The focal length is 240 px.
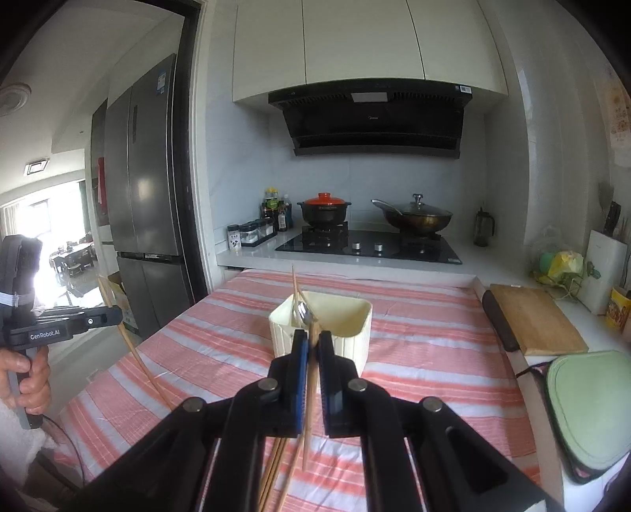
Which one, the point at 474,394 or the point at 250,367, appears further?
the point at 250,367

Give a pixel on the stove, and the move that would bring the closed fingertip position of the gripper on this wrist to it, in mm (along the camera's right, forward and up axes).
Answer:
(371, 246), offset (246, 848, 142)

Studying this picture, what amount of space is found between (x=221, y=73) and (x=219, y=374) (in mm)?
1190

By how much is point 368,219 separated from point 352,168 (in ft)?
0.965

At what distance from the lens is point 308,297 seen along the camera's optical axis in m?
0.477

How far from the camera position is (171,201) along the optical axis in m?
0.905

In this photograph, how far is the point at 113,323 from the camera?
180 mm

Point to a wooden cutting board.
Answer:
(532, 319)

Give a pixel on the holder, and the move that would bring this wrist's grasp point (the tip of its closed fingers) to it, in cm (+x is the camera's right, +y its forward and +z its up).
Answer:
[347,339], offset (5.1, 20.9, -6.0)

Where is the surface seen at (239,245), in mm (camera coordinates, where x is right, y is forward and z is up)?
(-311, 1023, 115)

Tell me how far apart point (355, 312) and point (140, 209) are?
1.202 metres

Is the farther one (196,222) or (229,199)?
(229,199)

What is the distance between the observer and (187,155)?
2.569 ft

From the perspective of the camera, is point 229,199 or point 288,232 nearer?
point 229,199

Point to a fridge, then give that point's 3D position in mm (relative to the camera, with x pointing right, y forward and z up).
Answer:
(146, 197), at (-823, 964, 374)

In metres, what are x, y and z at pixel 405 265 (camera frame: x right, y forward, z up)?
(0.321, 0.783, 0.024)

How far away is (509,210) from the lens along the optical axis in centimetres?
73.6

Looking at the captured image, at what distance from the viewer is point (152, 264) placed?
43.60 inches

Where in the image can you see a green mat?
[584,402]

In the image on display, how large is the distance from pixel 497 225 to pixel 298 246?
94.4 cm

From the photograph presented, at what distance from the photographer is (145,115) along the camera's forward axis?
2.638ft

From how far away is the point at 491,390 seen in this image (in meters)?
0.315
